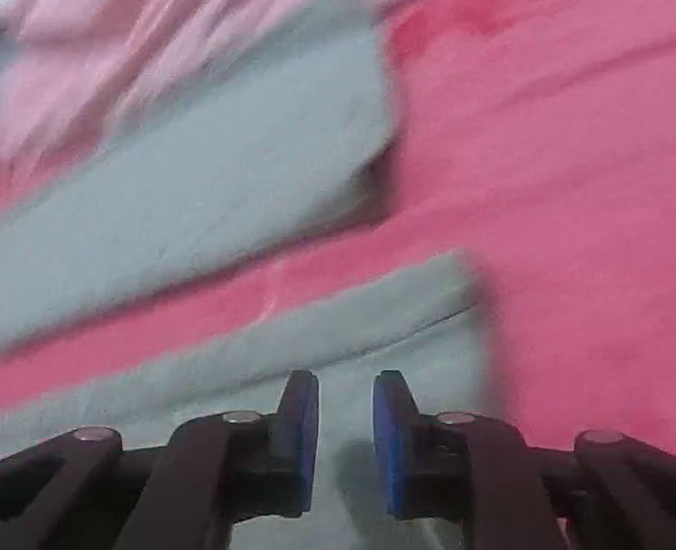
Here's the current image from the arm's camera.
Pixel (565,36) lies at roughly 0.283 m from the camera.
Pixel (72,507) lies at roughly 0.071 m from the camera.
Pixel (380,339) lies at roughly 0.186 m from the camera.
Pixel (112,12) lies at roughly 0.517 m from the camera.
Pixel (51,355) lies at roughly 0.309 m from the camera.
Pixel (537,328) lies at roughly 0.182 m from the camera.
